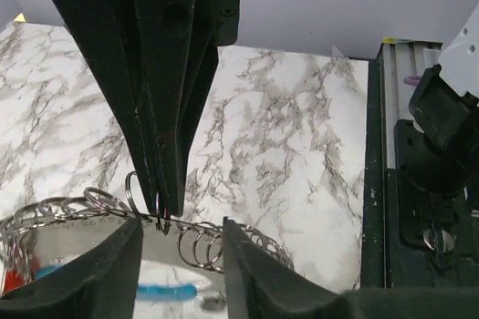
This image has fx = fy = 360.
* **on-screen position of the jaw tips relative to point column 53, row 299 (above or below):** above
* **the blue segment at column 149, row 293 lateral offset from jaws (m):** left: 0.04
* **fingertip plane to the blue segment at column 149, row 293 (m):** 0.07
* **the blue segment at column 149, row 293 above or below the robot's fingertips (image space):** below
